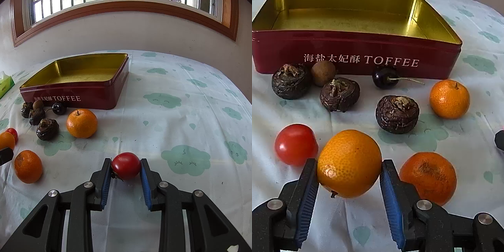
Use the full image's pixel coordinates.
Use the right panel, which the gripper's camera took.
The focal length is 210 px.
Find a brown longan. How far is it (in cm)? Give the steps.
Location: (324, 73)
Opposite edges: (313, 79), (334, 64)
Apparent size = √((334 − 313)² + (79 − 64)²) = 26 px
True size ≈ 2.5 cm
Distance = focal length × true size ÷ apparent size = 210 × 2.5 ÷ 26 = 20.2 cm
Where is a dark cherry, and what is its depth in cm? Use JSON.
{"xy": [383, 77], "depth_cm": 20.1}
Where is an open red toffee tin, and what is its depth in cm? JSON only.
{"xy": [353, 56], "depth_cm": 20.2}
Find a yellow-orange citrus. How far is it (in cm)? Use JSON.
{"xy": [349, 162], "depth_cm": 10.6}
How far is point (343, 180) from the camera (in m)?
0.104
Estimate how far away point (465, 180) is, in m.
0.154
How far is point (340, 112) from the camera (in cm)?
18.9
